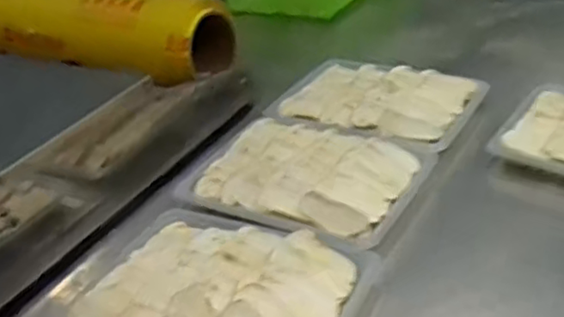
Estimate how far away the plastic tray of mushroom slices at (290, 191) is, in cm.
61.1
